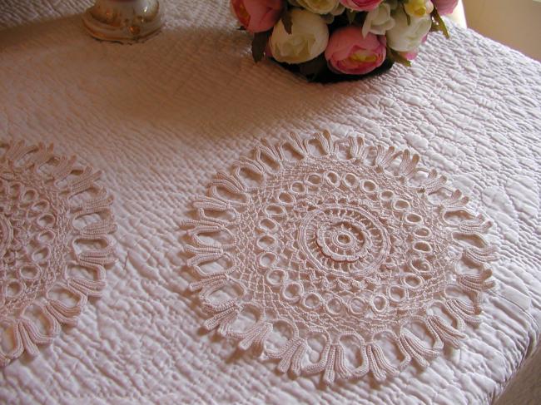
How wide is the pink rose near (354, 51) where the fingers would close on it? Answer: Something like 6.0 centimetres.
I need the width of the round lace doily near (337, 257). Answer: Around 26.1 centimetres, I'd say.
Quick check: width of the white rose near (300, 37)? Answer: roughly 6.0 centimetres
Which sits further from the lens, the round lace doily near (337, 257) or the white rose near (300, 37)? Answer: That would be the white rose.
Work out how far the pink rose near (354, 51) is from the camera's viewpoint. Answer: Close to 83.2 centimetres.
